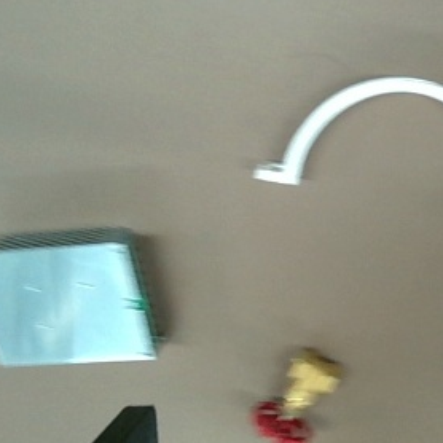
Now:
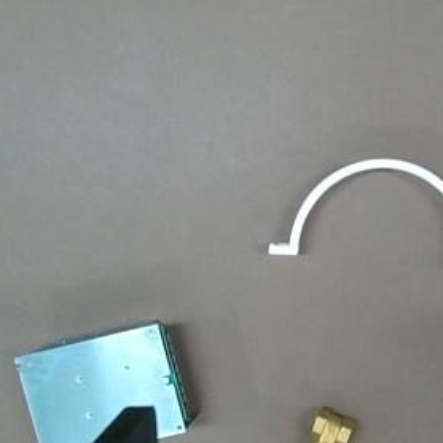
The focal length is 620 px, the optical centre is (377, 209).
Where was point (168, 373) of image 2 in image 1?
[137, 297]
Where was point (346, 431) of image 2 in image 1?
[332, 380]
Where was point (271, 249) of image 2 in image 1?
[266, 168]
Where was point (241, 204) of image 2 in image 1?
[232, 107]
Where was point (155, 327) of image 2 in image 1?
[123, 245]
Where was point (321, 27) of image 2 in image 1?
out of view
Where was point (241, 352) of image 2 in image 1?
[220, 277]
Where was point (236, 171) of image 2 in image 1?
[229, 64]
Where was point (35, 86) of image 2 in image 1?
out of view
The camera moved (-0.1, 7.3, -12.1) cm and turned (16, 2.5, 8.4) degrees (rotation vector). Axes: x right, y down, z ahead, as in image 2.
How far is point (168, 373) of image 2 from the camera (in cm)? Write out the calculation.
In image 1: (137, 297)
Lens distortion: small
Corrected for the turn = (137, 297) rotated by (-16, -2.5, -8.4) degrees = (112, 531)
Parallax in y = 531 − 373 = 158 px
Pixels from centre = 531 − 209 = 322 px
Depth = (focal length × move down − pixels from centre × move ahead) / parallax = (620 × 7.3 − 322 × (-12.1)) / 158 = (4526 − (-3896.2)) / 158 = 8422.2 / 158 = 53.3 cm
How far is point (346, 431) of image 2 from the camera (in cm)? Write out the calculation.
In image 1: (332, 380)
Lens distortion: small
Corrected for the turn = (332, 380) rotated by (-16, -2.5, -8.4) degrees = (340, 596)
Parallax in y = 596 − 431 = 165 px
Pixels from centre = 596 − 209 = 387 px
Depth = (focal length × move down − pixels from centre × move ahead) / parallax = (620 × 7.3 − 387 × (-12.1)) / 165 = (4526 − (-4682.7)) / 165 = 9208.7 / 165 = 55.8 cm
